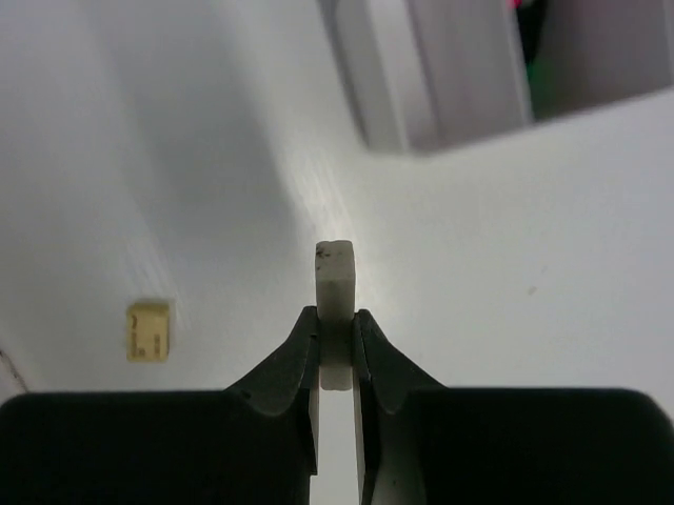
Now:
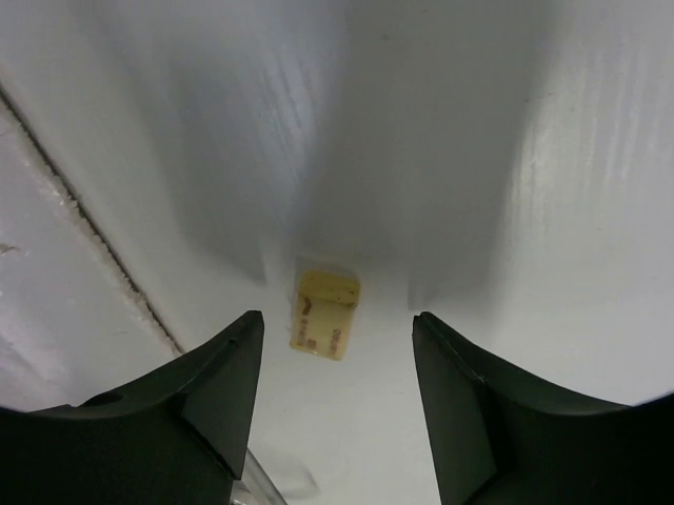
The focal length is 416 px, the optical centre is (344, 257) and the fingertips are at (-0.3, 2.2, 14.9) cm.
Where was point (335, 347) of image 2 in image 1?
[158, 350]
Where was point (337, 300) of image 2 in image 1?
[154, 310]
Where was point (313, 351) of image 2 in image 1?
[144, 359]
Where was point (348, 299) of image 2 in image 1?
[160, 310]
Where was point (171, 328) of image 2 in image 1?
[23, 375]
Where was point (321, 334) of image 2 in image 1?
[147, 341]
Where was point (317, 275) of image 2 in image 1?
[139, 303]
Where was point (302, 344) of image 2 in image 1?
[136, 355]
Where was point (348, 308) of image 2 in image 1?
[162, 314]
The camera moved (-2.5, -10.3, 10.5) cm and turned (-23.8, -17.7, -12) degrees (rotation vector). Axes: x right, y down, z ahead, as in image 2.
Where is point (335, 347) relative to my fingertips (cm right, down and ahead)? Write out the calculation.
Match in image 1: (158, 350)
Lens distortion: small
With the camera's turn undone = (158, 350) rotated by (23.8, 17.7, 12) degrees = (301, 149)
Shift in y = 149 − 347 = -198 px
Pixels from centre = 149 − 257 = -108 px
Depth = (focal length × move down − pixels from centre × move ahead) / shift = (416 × (-10.3) − (-108) × 10.5) / (-198) = (-4284.8 − (-1134)) / (-198) = -3150.8 / (-198) = 15.9 cm
Right of the camera = (x − centre x) × depth / focal length = (335 − 344) × 15.9 / 416 = -0.3 cm
Down from the camera = (y − centre y) × depth / focal length = (347 − 257) × 15.9 / 416 = 3.4 cm
From the fingertips = (right, down, depth) − fingertips = (-0.3, 3.4, 15.9) − (-0.3, 2.2, 14.9) = (0.0, 1.2, 1.0) cm
Between the fingers? maybe
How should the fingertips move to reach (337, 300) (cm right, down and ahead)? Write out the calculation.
Match in image 1: (154, 310)
Lens distortion: small
With the camera's turn undone = (154, 310) rotated by (23.8, 17.7, 12) degrees = (301, 110)
Shift in y = 110 − 300 = -190 px
Pixels from centre = 110 − 257 = -147 px
Depth = (focal length × move down − pixels from centre × move ahead) / shift = (416 × (-10.3) − (-147) × 10.5) / (-190) = (-4284.8 − (-1543.5)) / (-190) = -2741.3 / (-190) = 14.4 cm
Right of the camera = (x − centre x) × depth / focal length = (337 − 344) × 14.4 / 416 = -0.2 cm
Down from the camera = (y − centre y) × depth / focal length = (300 − 257) × 14.4 / 416 = 1.5 cm
From the fingertips = (right, down, depth) − fingertips = (-0.2, 1.5, 14.4) − (-0.3, 2.2, 14.9) = (0.1, -0.7, -0.5) cm
Between the fingers? yes
